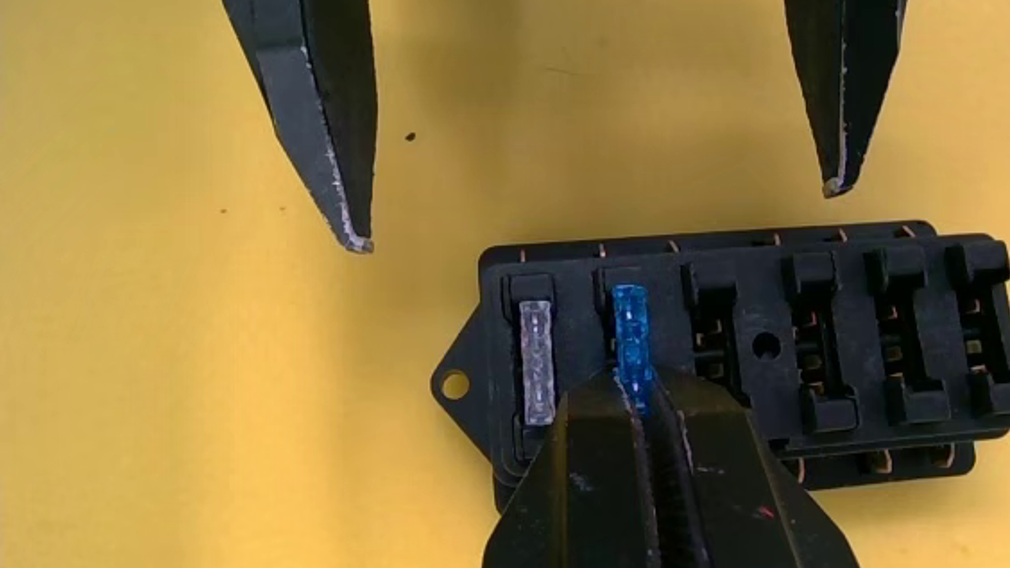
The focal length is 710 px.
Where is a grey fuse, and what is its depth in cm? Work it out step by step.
Pixel: (538, 361)
Edges: (534, 302), (540, 427)
Span in pixels = sqrt((540 - 534)^2 + (427 - 302)^2) = 125 px
Actual span ≈ 1.9 cm
Distance = focal length * actual span / span in pixels = 710 * 1.9 / 125 = 10.8 cm
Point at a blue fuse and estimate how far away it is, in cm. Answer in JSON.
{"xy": [627, 319], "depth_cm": 10.5}
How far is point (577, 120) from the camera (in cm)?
14.8
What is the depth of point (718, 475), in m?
0.069
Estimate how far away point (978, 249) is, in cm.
11.9
